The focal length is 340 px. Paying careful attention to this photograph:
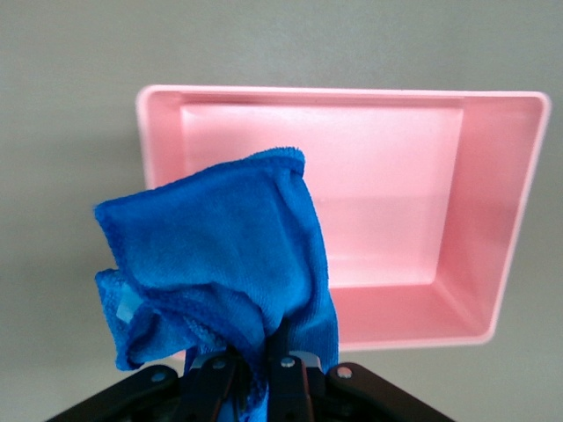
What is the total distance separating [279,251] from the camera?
14.1 centimetres

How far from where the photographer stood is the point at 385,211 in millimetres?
396

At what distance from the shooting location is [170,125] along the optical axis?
0.31 meters

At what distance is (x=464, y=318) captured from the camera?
0.37 meters

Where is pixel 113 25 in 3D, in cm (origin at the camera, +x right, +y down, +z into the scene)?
(-15.7, -17.3, 31.2)

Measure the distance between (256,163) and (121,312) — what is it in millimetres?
83

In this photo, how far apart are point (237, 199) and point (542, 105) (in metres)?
0.28

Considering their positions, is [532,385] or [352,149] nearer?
[352,149]

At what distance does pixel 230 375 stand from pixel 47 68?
1.143 feet

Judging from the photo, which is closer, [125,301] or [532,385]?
[125,301]

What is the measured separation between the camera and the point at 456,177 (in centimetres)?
38.5

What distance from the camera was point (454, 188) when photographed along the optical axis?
387mm

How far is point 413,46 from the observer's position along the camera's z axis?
0.34 meters

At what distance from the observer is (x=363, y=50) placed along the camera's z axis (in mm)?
338

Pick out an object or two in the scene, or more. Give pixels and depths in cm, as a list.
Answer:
- rag (220, 263): 13.4 cm

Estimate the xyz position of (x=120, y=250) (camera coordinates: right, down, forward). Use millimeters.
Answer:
(-62, 14, 129)

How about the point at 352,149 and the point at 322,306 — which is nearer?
the point at 322,306

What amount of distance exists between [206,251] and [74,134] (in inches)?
11.36
